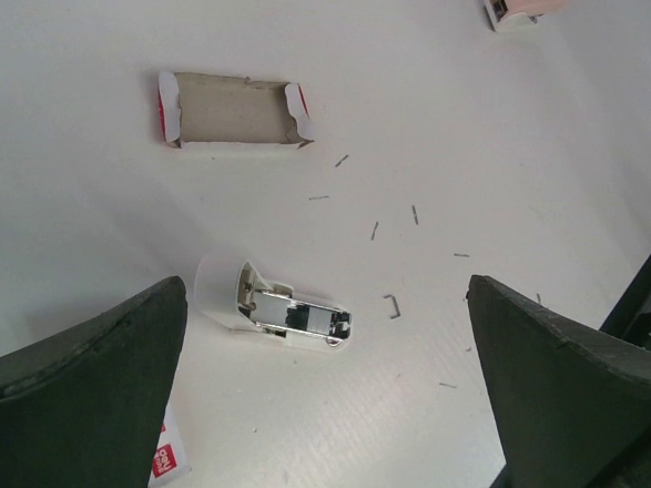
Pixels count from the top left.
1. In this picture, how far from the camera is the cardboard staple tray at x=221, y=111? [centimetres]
About 25.4 cm.
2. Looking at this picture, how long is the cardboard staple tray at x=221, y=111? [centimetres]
About 8.0 cm.
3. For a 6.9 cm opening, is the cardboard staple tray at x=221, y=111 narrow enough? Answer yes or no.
Yes.
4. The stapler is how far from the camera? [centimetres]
About 37.2 cm.
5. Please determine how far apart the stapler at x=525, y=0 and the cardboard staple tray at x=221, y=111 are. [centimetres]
About 26.8 cm.
